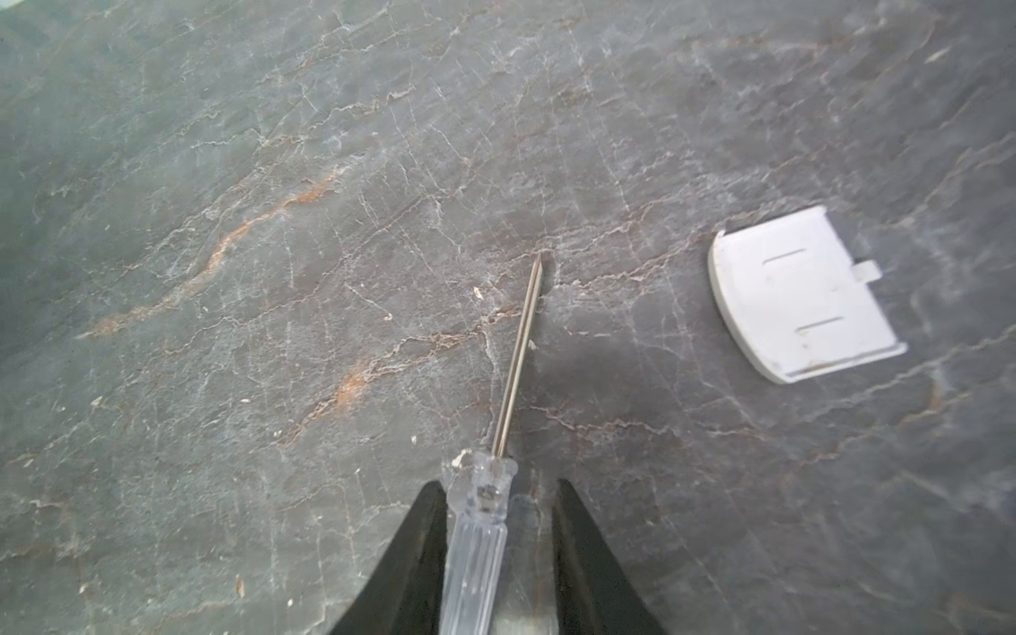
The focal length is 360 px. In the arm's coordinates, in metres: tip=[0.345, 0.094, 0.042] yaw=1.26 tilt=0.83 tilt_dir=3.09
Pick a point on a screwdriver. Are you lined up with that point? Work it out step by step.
Screwdriver: pixel (477, 538)
Going straight down, the gripper lands at: (520, 489)
Offset right in the image ≈ -0.014 m
Offset up in the image ≈ -0.014 m
Image right, in the arm's axes = (cos(yaw), sin(yaw)) = (cos(1.26), sin(1.26)) = (0.306, 0.952)
Image up, in the arm's axes = (-sin(yaw), cos(yaw)) = (-0.952, 0.306)
Move = offset right × image right + offset up × image up = -0.014 × (0.306, 0.952) + (-0.014) × (-0.952, 0.306) = (0.009, -0.018) m
Goal = tip + move = (0.345, 0.094) + (0.009, -0.018) = (0.354, 0.076) m
Distance to move = √(0.009² + (-0.018)²) = 0.02012 m
Lined up (within 0.02 m)? 0.02012 ≥ 0.02, so no
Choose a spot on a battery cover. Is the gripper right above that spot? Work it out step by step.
Battery cover: pixel (797, 297)
Going straight down, the gripper lands at: (520, 489)
Offset right in the image ≈ 0.095 m
Offset up in the image ≈ 0.056 m
Image right, in the arm's axes = (cos(yaw), sin(yaw)) = (cos(1.26), sin(1.26)) = (0.306, 0.952)
Image up, in the arm's axes = (-sin(yaw), cos(yaw)) = (-0.952, 0.306)
Move = offset right × image right + offset up × image up = 0.095 × (0.306, 0.952) + 0.056 × (-0.952, 0.306) = (-0.024, 0.108) m
Goal = tip + move = (0.345, 0.094) + (-0.024, 0.108) = (0.321, 0.202) m
Distance to move = √((-0.024)² + 0.108²) = 0.111 m
Lined up (within 0.02 m)? 0.111 ≥ 0.02, so no
